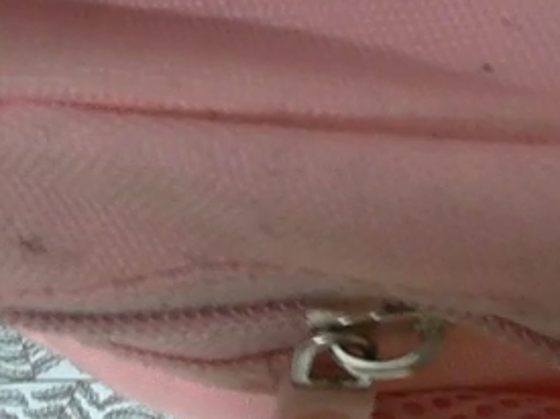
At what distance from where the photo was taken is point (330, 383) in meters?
0.130

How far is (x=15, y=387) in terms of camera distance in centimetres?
21.6

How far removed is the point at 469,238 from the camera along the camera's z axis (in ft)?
0.388

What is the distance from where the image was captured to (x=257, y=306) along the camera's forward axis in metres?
0.132

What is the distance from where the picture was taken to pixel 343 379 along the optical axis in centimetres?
13.0

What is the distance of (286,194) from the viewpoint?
0.397 feet

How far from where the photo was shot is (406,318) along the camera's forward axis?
0.422ft

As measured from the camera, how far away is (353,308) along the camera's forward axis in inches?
5.09

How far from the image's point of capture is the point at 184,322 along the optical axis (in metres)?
0.134
